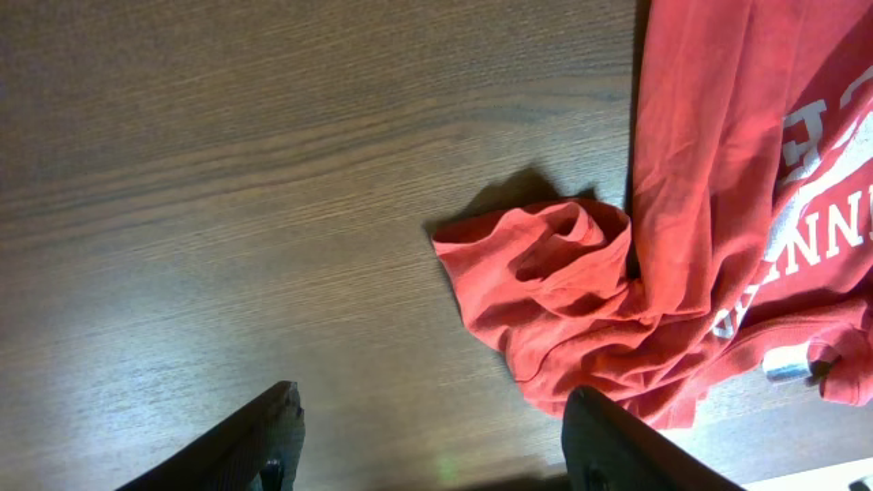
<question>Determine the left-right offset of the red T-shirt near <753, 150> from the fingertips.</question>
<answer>19.5 centimeters right.</answer>
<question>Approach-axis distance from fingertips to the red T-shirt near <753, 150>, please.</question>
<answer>19.8 centimeters.</answer>
